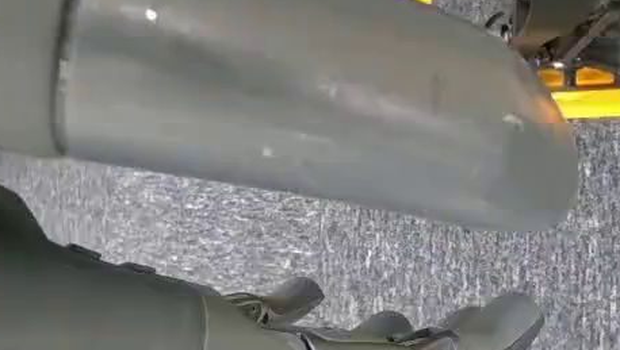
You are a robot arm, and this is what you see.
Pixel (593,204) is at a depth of 55.2 cm.
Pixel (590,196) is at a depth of 55.4 cm.
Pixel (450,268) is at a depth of 65.0 cm.
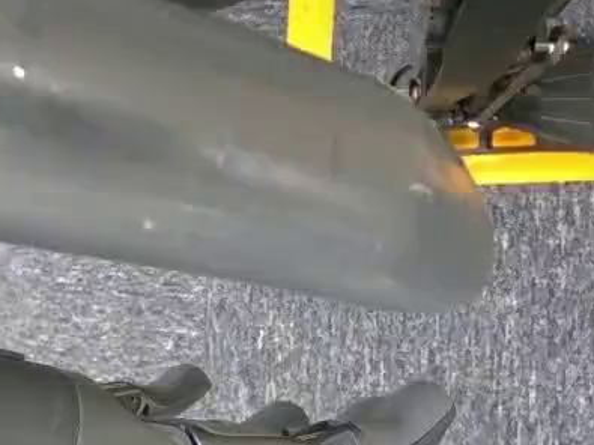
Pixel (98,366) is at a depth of 83.8 cm.
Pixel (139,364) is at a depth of 80.2 cm.
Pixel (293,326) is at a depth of 69.7 cm.
